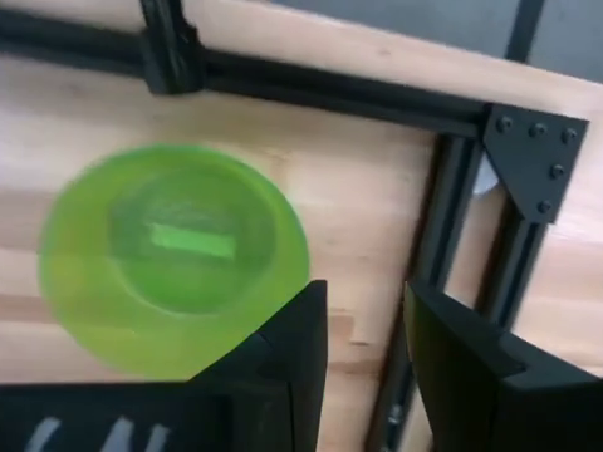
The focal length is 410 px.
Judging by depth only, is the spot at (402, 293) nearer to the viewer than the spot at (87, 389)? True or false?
false

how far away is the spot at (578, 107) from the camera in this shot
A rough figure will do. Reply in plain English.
The z-distance from the camera to the spot at (578, 107) is 23 centimetres.

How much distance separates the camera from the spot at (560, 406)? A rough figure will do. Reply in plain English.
The scene depth at the spot at (560, 406) is 4 centimetres.

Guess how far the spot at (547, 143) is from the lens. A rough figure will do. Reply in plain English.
In camera coordinates, the spot at (547, 143) has a depth of 21 centimetres.

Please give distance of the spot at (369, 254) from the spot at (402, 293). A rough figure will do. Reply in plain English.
Between the spot at (369, 254) and the spot at (402, 293), the distance is 4 centimetres.

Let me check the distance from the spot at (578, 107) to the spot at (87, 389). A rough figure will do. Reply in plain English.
distance from the spot at (578, 107) to the spot at (87, 389) is roughly 29 centimetres

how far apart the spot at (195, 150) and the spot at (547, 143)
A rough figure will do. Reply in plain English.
distance from the spot at (195, 150) to the spot at (547, 143) is roughly 19 centimetres

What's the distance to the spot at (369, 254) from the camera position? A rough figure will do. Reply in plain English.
The picture puts the spot at (369, 254) at a depth of 25 centimetres.

